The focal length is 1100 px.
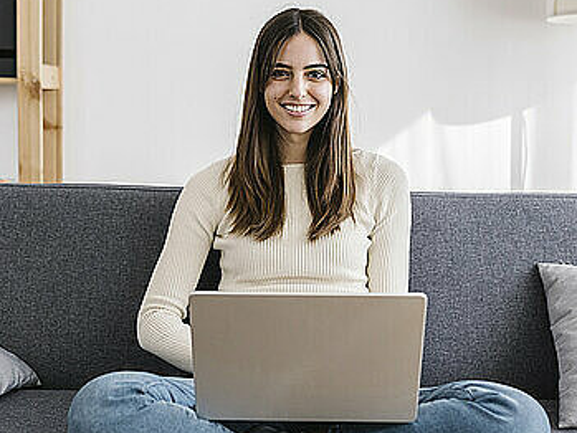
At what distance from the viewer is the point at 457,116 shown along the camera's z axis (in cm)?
351

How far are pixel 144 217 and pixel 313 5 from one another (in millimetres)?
1397

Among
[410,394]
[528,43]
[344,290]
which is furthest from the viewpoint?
[528,43]

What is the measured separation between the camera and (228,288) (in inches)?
84.3

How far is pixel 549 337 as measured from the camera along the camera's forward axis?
2.26 m

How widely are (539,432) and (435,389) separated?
0.80ft

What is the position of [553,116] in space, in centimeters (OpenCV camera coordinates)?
(84, -32, 350)

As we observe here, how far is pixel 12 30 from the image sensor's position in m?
3.26

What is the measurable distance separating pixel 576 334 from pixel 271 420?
0.73 meters

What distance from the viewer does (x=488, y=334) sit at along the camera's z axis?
7.42 ft

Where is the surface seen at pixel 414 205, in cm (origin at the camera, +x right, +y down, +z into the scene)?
(27, -2, 235)

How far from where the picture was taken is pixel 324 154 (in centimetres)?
220

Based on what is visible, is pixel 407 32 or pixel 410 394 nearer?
pixel 410 394

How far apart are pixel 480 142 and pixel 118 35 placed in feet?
3.98

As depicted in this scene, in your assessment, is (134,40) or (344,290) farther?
(134,40)

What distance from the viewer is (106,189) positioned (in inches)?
93.4

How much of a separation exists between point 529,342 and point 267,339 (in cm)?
86

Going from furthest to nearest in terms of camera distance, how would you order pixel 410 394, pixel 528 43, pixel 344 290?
pixel 528 43 > pixel 344 290 > pixel 410 394

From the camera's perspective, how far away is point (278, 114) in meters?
2.18

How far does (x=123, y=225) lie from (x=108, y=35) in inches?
53.6

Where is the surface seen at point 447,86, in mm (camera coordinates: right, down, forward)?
(506, -414, 3496)

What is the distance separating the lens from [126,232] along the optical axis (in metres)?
2.31

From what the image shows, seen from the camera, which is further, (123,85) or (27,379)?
(123,85)
